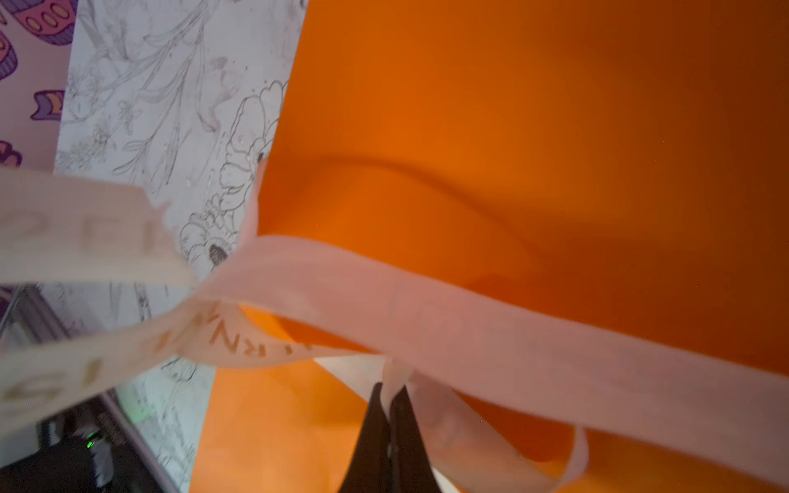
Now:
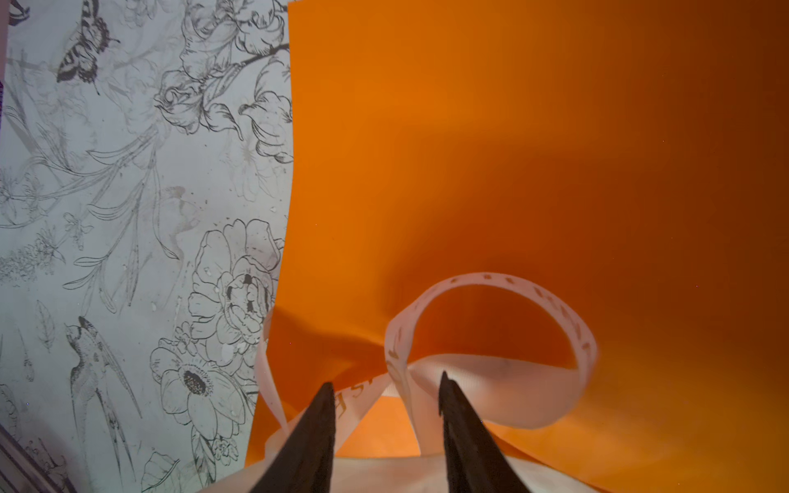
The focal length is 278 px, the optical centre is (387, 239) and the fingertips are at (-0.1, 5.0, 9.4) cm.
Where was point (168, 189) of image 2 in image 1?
[211, 61]
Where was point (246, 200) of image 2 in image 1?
[285, 59]
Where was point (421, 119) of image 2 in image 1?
out of view
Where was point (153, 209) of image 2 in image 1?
[197, 84]
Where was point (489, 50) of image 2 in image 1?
out of view
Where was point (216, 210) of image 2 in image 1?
[255, 75]
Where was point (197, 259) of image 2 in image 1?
[232, 129]
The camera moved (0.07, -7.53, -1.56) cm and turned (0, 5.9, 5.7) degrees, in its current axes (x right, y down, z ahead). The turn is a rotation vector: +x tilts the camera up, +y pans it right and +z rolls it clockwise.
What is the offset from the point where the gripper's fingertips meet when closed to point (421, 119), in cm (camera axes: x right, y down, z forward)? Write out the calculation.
Same point in image 1: out of view, so can't triangulate
Depth by eye ≈ 13.7 cm
Right of the camera ≈ 1.7 cm
Down from the camera ≈ -5.6 cm
Offset = (right, down, depth) - fingertips = (1.7, -5.6, 13.7) - (-0.1, 5.0, 9.4) = (1.8, -10.6, 4.3) cm
Is that point where the fingertips would close? no
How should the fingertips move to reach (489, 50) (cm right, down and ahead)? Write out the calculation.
Same point in image 1: out of view, so can't triangulate
Depth by eye ≈ 12.5 cm
Right of the camera ≈ 4.6 cm
Down from the camera ≈ -8.0 cm
Offset = (right, down, depth) - fingertips = (4.6, -8.0, 12.5) - (-0.1, 5.0, 9.4) = (4.7, -13.0, 3.1) cm
Is that point where the fingertips would close? no
